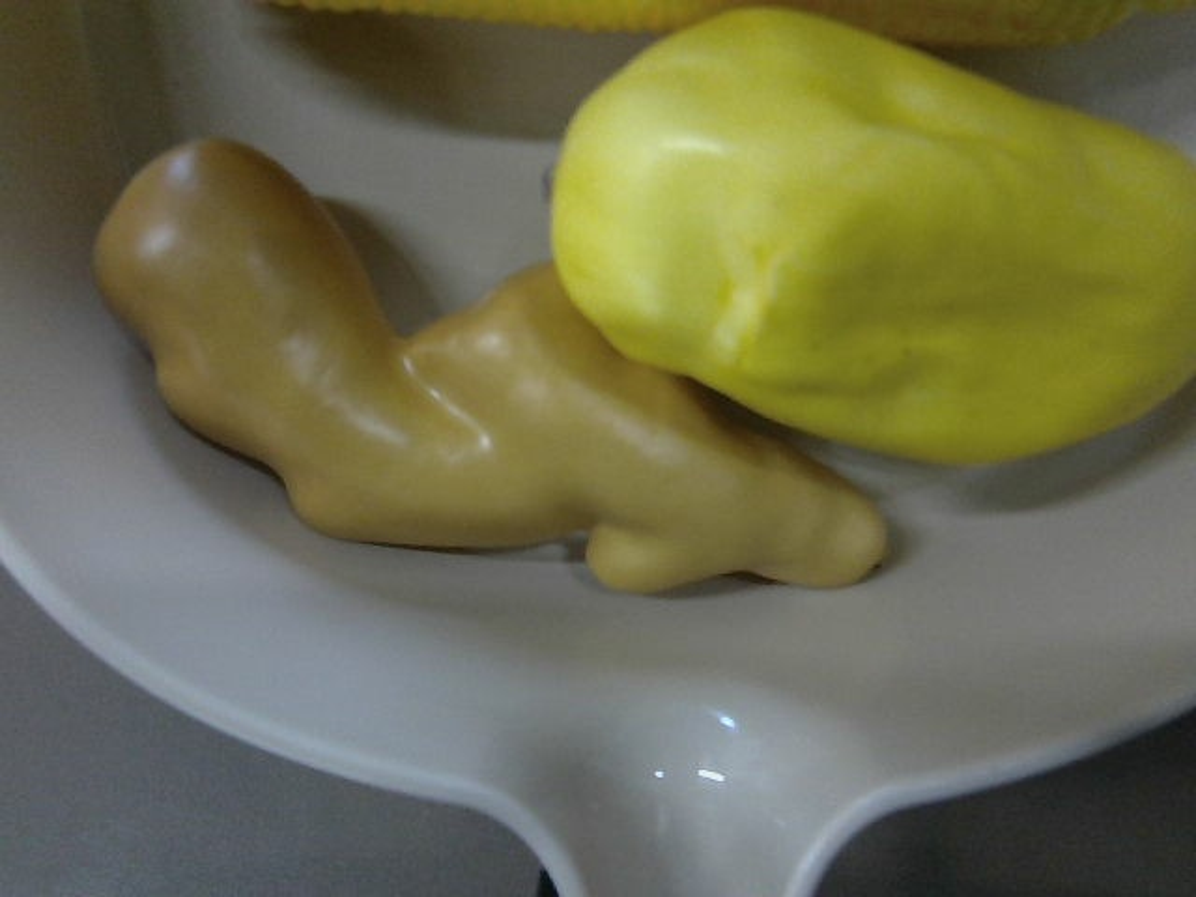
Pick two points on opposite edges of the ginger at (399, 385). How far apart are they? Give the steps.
Physical span ≈ 12.9 cm
Endpoints: (96, 265), (869, 572)
Span in pixels = √((869 - 96)² + (572 - 265)²) = 832 px
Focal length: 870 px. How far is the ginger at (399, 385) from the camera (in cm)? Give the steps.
Depth = focal length × physical span / span in pixels = 870 × 12.9 / 832 = 13.5 cm
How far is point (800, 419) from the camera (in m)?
0.119
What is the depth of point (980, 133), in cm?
10.5
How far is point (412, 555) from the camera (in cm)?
14.3
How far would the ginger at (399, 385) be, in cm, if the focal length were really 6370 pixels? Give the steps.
Depth = focal length × physical span / span in pixels = 6370 × 12.9 / 832 = 98.8 cm
